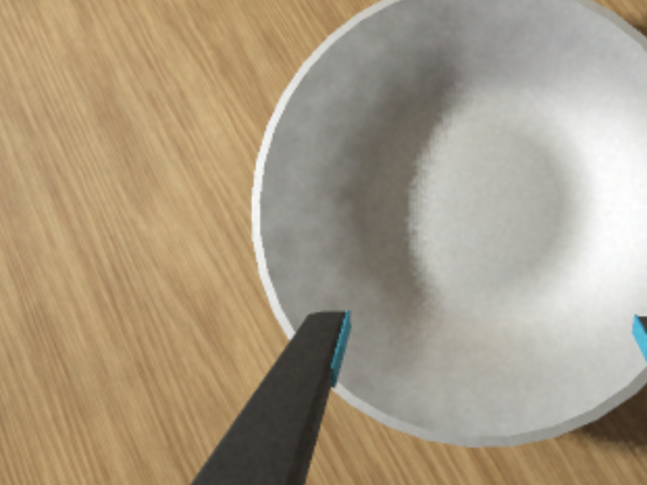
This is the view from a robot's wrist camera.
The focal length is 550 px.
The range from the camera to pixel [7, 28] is 0.302 metres.
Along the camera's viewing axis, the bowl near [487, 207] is 0.202 metres out.
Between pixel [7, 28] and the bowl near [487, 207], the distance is 0.259 metres.
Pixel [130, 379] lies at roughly 0.268 metres from the camera.
